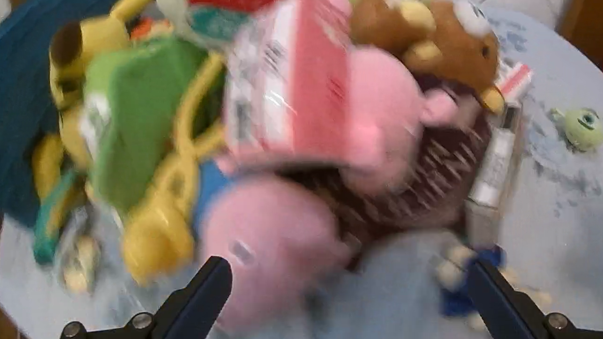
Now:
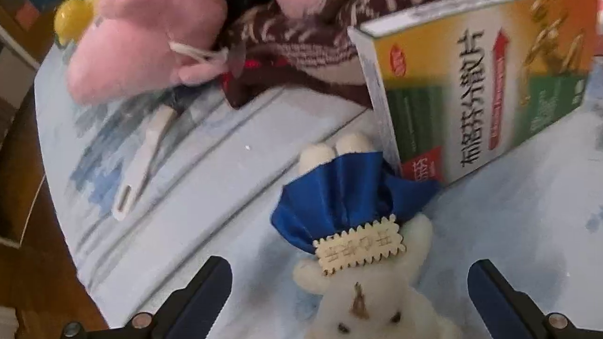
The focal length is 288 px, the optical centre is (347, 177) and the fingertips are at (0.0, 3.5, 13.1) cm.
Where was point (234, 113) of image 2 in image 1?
[357, 276]
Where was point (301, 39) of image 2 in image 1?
[404, 211]
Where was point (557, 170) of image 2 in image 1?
[532, 201]
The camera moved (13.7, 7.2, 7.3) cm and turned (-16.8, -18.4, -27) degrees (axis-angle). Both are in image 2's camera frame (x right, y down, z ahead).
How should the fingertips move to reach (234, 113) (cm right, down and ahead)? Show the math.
Match in image 1: (357, 276)
Lens distortion: small
Without the rotation = (357, 276) rotated by (16.8, 18.4, 27) degrees = (420, 208)
Parallax in x = 420 - 234 = 186 px
Pixels from centre = 420 - 347 = 73 px
Depth = (focal length · move right - pixels from centre · move ahead) / parallax = (288 · 13.7 - 73 · 7.3) / 186 = (3945.6 - 532.9) / 186 = 3412.7 / 186 = 18.3 cm
Right of the camera ≈ -7.8 cm
Down from the camera ≈ -4.4 cm
Offset = (right, down, depth) - fingertips = (-7.8, -4.4, 18.3) - (0.0, 3.5, 13.1) = (-7.8, -7.9, 5.2) cm
Would the fingertips close on that exact spot? no
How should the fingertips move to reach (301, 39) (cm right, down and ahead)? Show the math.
Match in image 1: (404, 211)
Lens distortion: large, but it has little effect on this depth
Without the rotation = (404, 211) rotated by (16.8, 18.4, 27) degrees = (502, 176)
Parallax in x = 502 - 301 = 201 px
Pixels from centre = 502 - 347 = 155 px
Depth = (focal length · move right - pixels from centre · move ahead) / parallax = (288 · 13.7 - 155 · 7.3) / 201 = (3945.6 - 1131.5) / 201 = 2814.1 / 201 = 14.0 cm
Right of the camera ≈ -2.4 cm
Down from the camera ≈ -7.4 cm
Offset = (right, down, depth) - fingertips = (-2.4, -7.4, 14.0) - (0.0, 3.5, 13.1) = (-2.4, -10.9, 0.9) cm
Would the fingertips close on that exact spot? no
